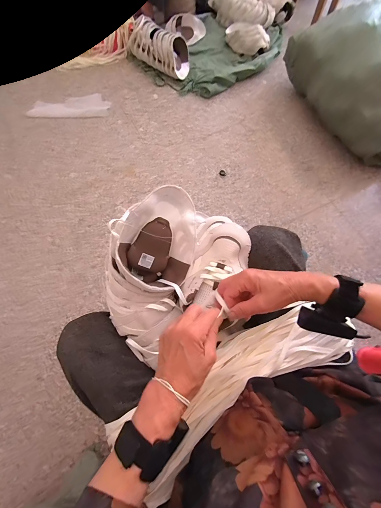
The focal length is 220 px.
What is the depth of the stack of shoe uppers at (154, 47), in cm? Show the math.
Endpoints: (129, 37), (189, 70)
True size ≈ 37.3 cm
Apparent size = √((189 − 129)² + (70 − 37)²) = 68 px
Distance from the camera = focal length × true size ÷ apparent size = 220 × 37.3 ÷ 68 = 120.7 cm
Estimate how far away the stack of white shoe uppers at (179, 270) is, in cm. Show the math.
Endpoints: (244, 228), (131, 350)
True size ≈ 31.5 cm
Apparent size = √((244 − 131)² + (350 − 228)²) = 166 px
Distance from the camera = focal length × true size ÷ apparent size = 220 × 31.5 ÷ 166 = 41.7 cm
